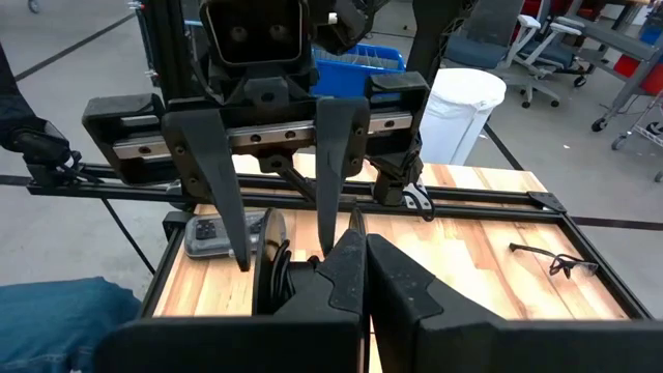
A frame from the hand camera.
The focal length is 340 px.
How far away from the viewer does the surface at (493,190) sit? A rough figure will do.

75cm

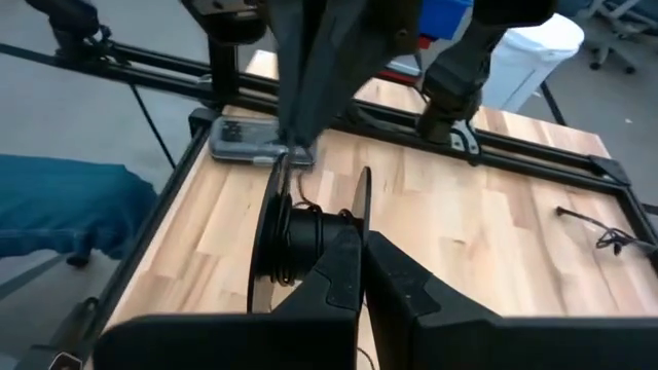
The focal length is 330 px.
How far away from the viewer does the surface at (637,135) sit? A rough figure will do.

229cm

